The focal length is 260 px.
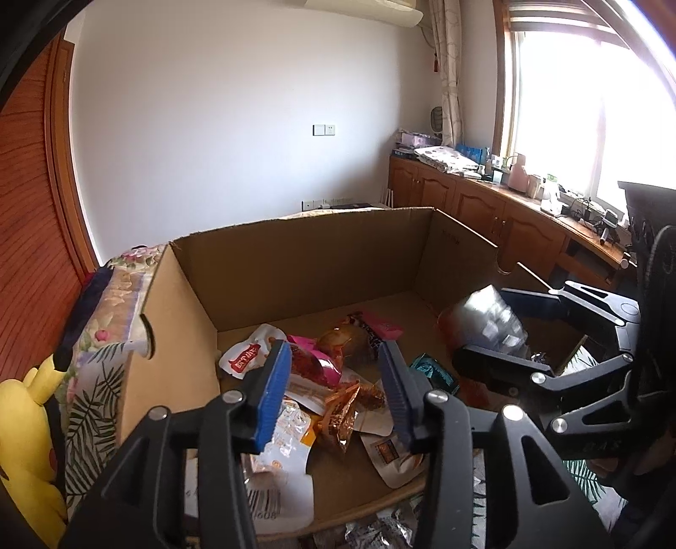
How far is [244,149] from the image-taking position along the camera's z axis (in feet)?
5.029

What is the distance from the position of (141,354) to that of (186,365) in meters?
0.137

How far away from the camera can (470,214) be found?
1364 millimetres

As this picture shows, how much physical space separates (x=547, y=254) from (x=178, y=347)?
137.3 centimetres

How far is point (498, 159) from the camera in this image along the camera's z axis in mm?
1340

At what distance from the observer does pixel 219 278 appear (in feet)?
0.798

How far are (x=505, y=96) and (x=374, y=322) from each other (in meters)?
1.886

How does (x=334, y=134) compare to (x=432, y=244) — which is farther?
(x=334, y=134)

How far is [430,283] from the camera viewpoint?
1.053 ft

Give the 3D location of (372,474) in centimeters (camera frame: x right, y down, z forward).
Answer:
(2.8, 15.2, 16.1)

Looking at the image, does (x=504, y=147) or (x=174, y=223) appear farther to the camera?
(x=174, y=223)

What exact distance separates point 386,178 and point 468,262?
79.65 inches

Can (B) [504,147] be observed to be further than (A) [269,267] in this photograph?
Yes

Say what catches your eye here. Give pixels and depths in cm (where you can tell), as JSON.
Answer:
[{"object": "silver printed packet", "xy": [490, 321], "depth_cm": 12.3}, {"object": "open cardboard box", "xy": [317, 262], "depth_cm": 27.5}, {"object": "teal packet", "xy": [437, 372], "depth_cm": 23.3}, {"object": "yellow plush toy", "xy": [30, 422]}, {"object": "pink packet", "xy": [317, 368], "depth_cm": 21.1}, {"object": "gold wrapper", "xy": [342, 410], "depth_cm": 18.3}]

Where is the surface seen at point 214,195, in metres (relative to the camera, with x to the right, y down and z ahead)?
(-0.863, -0.602, 1.624)

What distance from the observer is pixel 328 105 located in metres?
1.559

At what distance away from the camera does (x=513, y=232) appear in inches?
43.56

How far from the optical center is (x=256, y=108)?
1.395m
